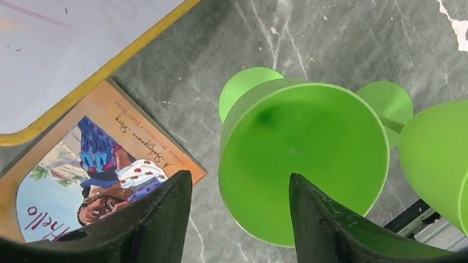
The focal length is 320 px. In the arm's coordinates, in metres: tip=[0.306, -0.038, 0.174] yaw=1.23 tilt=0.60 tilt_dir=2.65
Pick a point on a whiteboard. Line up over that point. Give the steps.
Whiteboard: pixel (65, 5)
Where the gripper would land: (230, 112)
Gap right in the image ≈ -0.098 m
Gap up in the image ≈ 0.084 m
Image right, in the arm's axes = (cos(yaw), sin(yaw)) = (cos(1.23), sin(1.23)) = (0.334, 0.942)
Image up, in the arm's axes = (-sin(yaw), cos(yaw)) = (-0.942, 0.334)
Move = gap right × image right + gap up × image up = -0.098 × (0.334, 0.942) + 0.084 × (-0.942, 0.334) = (-0.112, -0.064) m
Goal = tip + move = (0.306, -0.038) + (-0.112, -0.064) = (0.194, -0.102) m
Distance to move = √((-0.112)² + (-0.064)²) = 0.129 m
Lined up already (within 0.02 m)? 0.129 ≥ 0.02, so no
